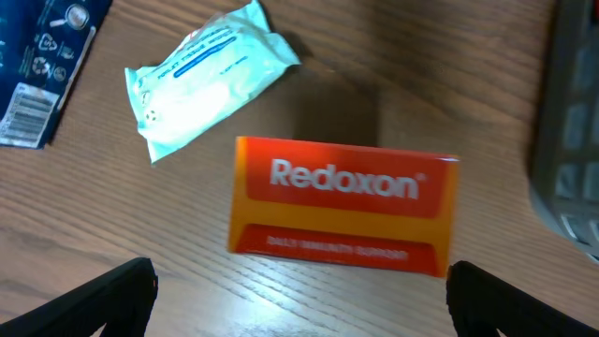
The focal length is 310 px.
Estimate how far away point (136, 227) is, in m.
0.24
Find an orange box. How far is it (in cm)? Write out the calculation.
Pixel: (340, 204)
Endpoints: (233, 194), (452, 216)
Size in the image = sqrt((452 - 233)^2 + (216 - 194)^2) = 220 px
Physical size ≈ 6.7 cm
Distance = focal length * physical size / size in the image = 310 * 6.7 / 220 = 9.4 cm
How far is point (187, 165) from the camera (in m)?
0.24
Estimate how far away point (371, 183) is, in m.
0.09
